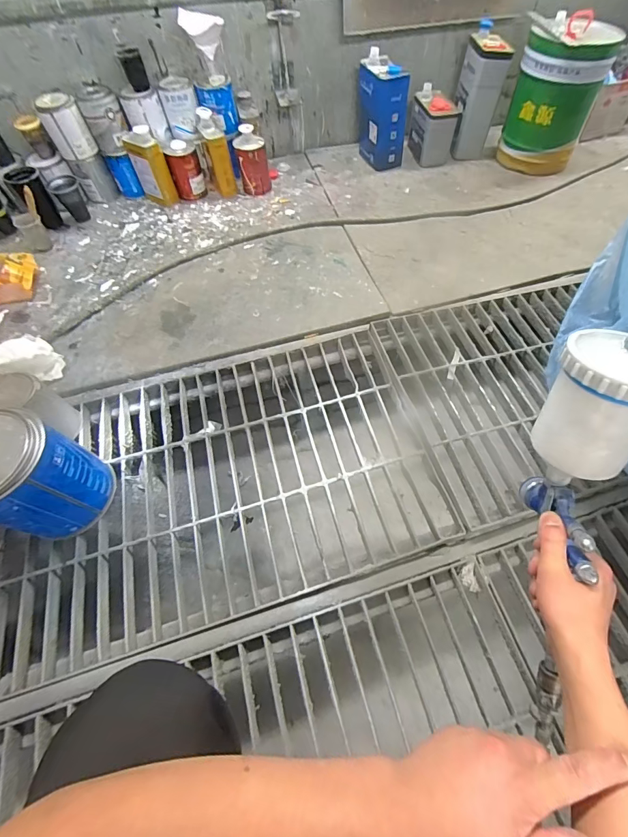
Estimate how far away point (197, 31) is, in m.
1.01
